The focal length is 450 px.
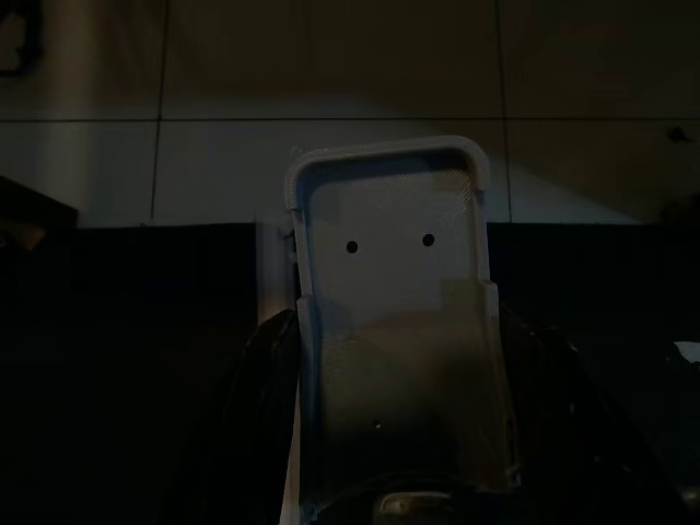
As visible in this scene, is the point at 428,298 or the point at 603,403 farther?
the point at 428,298

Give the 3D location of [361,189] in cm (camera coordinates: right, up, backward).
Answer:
(0.1, 1.8, -11.2)

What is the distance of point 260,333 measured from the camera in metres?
0.094

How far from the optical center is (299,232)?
0.111 metres

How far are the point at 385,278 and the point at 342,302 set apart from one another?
0.040ft

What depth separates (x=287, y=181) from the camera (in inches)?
4.39

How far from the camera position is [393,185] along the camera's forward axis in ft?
0.365

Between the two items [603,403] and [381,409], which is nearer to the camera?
[603,403]

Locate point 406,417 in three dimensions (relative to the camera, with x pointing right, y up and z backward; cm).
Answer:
(1.1, -3.6, -10.3)

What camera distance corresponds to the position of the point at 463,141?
10.9 cm

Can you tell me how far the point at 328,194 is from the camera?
112 mm

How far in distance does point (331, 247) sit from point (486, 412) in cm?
5.3

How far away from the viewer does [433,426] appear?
101 millimetres

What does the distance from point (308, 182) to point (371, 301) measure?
0.112 ft

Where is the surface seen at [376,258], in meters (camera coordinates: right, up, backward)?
(0.005, 0.001, -0.109)

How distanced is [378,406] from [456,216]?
50 mm

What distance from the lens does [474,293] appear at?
10.6cm

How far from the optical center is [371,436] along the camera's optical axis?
103 mm

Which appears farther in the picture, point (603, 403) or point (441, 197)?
point (441, 197)

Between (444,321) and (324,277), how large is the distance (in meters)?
0.031

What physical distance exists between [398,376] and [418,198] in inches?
1.72
